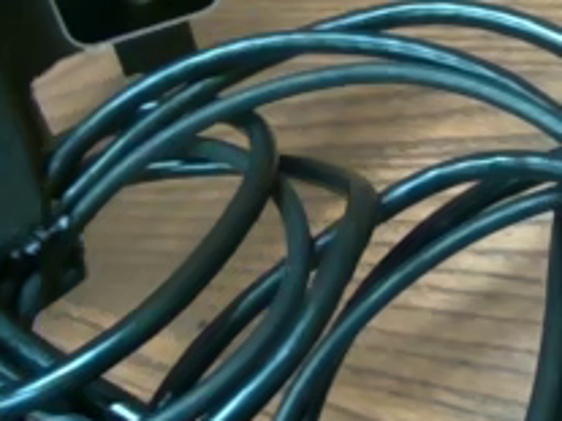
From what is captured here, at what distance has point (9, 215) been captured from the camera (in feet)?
0.504

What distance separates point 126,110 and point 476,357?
14.2 centimetres

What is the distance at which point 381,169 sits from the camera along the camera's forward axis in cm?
31.8

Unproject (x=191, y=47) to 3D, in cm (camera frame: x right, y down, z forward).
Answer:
(-2.3, -4.4, 25.0)

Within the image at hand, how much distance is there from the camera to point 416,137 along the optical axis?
1.033 ft

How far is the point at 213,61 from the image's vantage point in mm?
178

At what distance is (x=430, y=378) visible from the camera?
272 mm

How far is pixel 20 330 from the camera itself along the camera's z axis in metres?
0.143

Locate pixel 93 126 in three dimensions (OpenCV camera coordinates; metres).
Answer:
(-0.035, -0.016, 0.175)

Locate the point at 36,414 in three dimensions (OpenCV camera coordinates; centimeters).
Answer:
(-3.5, 3.0, 13.1)

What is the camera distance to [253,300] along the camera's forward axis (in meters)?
0.144

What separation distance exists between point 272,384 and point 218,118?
0.064 metres

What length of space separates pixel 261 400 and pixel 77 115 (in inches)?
13.46

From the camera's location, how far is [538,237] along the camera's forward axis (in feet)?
0.883

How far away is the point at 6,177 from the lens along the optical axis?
6.28 inches
